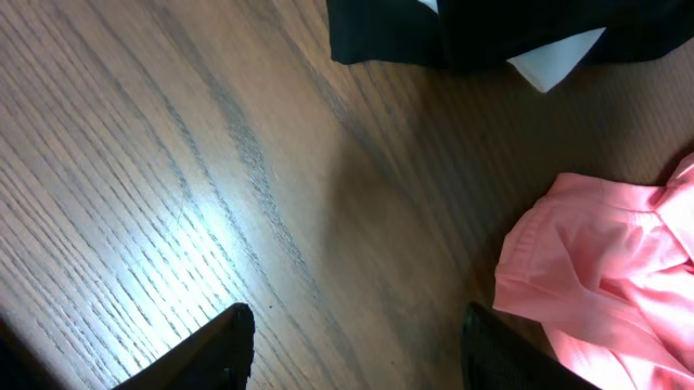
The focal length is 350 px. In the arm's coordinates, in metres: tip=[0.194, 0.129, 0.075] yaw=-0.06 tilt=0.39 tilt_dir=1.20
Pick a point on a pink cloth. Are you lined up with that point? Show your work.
Pink cloth: at (596, 267)
Where the gripper would land: (326, 246)
Offset right in the image ≈ 0.139 m
Offset up in the image ≈ -0.010 m
Image right, in the arm's axes = (cos(yaw), sin(yaw)) = (cos(-0.06), sin(-0.06)) = (0.998, -0.060)
Image up, in the arm's axes = (-sin(yaw), cos(yaw)) = (0.060, 0.998)
Move = offset right × image right + offset up × image up = 0.139 × (0.998, -0.060) + (-0.010) × (0.060, 0.998) = (0.138, -0.018) m
Target = tip + move = (0.194, 0.129) + (0.138, -0.018) = (0.332, 0.111) m
Length of the move = √(0.138² + (-0.018)²) = 0.139 m
Lined up (within 0.02 m)? 0.139 ≥ 0.02, so no
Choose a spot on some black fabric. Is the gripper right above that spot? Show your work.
Black fabric: at (480, 31)
Where the gripper would land: (326, 246)
Offset right in the image ≈ 0.046 m
Offset up in the image ≈ 0.086 m
Image right, in the arm's axes = (cos(yaw), sin(yaw)) = (cos(-0.06), sin(-0.06)) = (0.998, -0.060)
Image up, in the arm's axes = (-sin(yaw), cos(yaw)) = (0.060, 0.998)
Move = offset right × image right + offset up × image up = 0.046 × (0.998, -0.060) + 0.086 × (0.060, 0.998) = (0.051, 0.083) m
Target = tip + move = (0.194, 0.129) + (0.051, 0.083) = (0.245, 0.212) m
Length of the move = √(0.051² + 0.083²) = 0.097 m
Lined up (within 0.02 m)? 0.097 ≥ 0.02, so no
